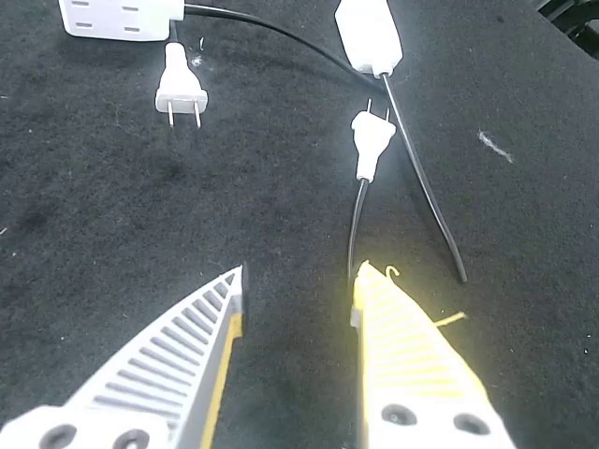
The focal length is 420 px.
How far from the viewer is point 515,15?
1.142 ft

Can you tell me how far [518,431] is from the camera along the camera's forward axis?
20.3 centimetres

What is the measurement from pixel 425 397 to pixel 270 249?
4.70 inches

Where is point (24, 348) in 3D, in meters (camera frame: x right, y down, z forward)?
(-0.094, 0.046, 0.152)

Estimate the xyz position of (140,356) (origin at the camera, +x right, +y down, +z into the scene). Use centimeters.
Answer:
(-3.1, 2.9, 8.8)

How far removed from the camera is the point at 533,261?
248 mm

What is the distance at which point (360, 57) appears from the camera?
25.4cm

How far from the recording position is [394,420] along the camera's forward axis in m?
0.08

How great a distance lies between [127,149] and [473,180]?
0.20 meters

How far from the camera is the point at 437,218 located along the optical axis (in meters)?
0.23

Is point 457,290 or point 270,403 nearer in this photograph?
point 270,403

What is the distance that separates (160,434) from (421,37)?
0.30m

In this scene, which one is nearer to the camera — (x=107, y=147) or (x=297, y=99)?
(x=107, y=147)

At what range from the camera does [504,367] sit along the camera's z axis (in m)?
0.21

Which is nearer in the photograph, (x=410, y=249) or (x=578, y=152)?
(x=410, y=249)

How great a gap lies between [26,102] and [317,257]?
14.7cm

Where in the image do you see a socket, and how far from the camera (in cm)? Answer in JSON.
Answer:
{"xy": [117, 14], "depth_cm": 19.8}

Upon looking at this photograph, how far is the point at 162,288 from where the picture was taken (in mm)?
175
